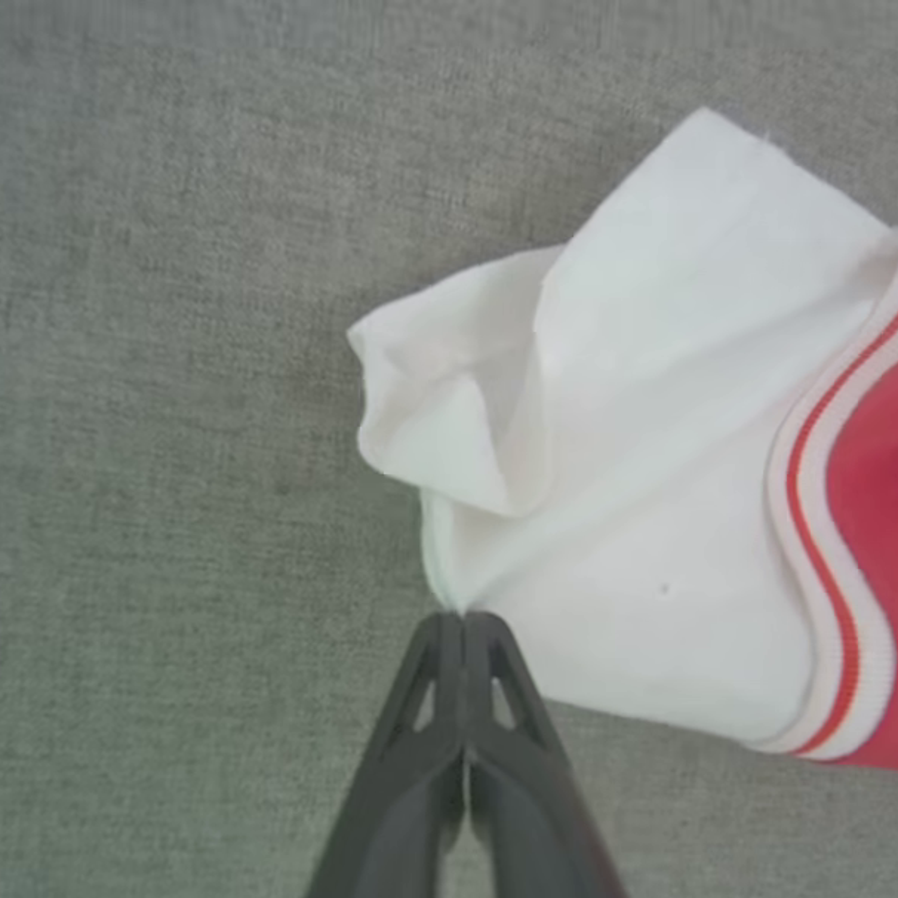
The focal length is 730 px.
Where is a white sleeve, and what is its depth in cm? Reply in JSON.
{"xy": [597, 489], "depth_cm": 12.6}
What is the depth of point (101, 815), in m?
0.12
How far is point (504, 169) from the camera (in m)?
0.14
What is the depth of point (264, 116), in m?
0.12
